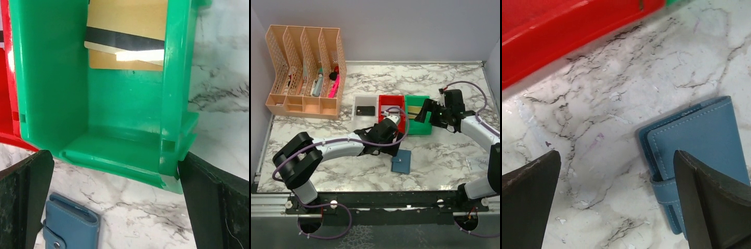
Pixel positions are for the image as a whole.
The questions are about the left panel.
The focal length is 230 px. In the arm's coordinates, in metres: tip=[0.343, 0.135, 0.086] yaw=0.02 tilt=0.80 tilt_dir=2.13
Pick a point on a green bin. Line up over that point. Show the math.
Green bin: pixel (52, 78)
Spot straight below the gripper: (150, 133)
Offset right in the picture: about -0.061 m
Offset up in the picture: about 0.050 m
Picture right, in the arm's axes = (cos(yaw), sin(yaw)) = (cos(0.02), sin(0.02)) = (1.000, 0.020)
Picture up, in the arm's axes = (-sin(yaw), cos(yaw)) = (-0.020, 1.000)
Move = offset right * picture right + offset up * picture up = -0.061 * (1.000, 0.020) + 0.050 * (-0.020, 1.000) = (-0.062, 0.049) m
Goal = tip + move = (0.343, 0.135) + (-0.062, 0.049) = (0.281, 0.184) m
Length of the move = sqrt((-0.062)^2 + 0.049^2) = 0.079 m
Lined up already (within 0.02 m)? 0.079 >= 0.02, so no
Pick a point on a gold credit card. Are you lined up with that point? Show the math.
Gold credit card: pixel (124, 21)
Spot straight below the gripper: (150, 133)
Offset right in the picture: about -0.015 m
Offset up in the picture: about 0.092 m
Picture right, in the arm's axes = (cos(yaw), sin(yaw)) = (cos(0.02), sin(0.02)) = (1.000, 0.020)
Picture up, in the arm's axes = (-sin(yaw), cos(yaw)) = (-0.020, 1.000)
Move = offset right * picture right + offset up * picture up = -0.015 * (1.000, 0.020) + 0.092 * (-0.020, 1.000) = (-0.017, 0.092) m
Goal = tip + move = (0.343, 0.135) + (-0.017, 0.092) = (0.326, 0.227) m
Length of the move = sqrt((-0.017)^2 + 0.092^2) = 0.094 m
Lined up (within 0.02 m)? 0.094 >= 0.02, so no
